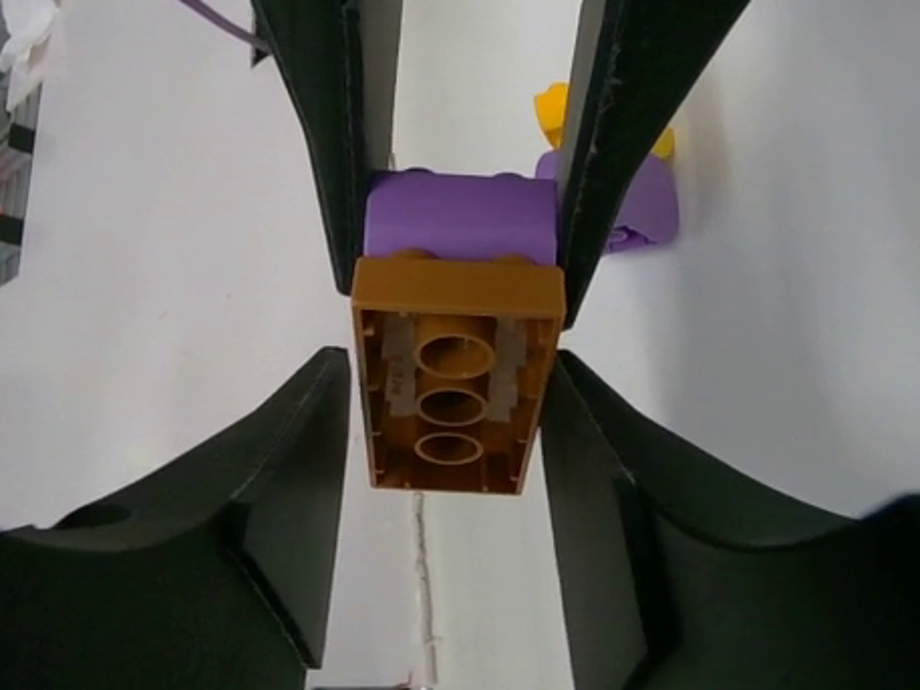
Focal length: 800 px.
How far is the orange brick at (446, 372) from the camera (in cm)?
13.1
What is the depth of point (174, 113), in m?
0.645
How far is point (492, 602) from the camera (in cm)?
34.7
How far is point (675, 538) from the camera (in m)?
0.066
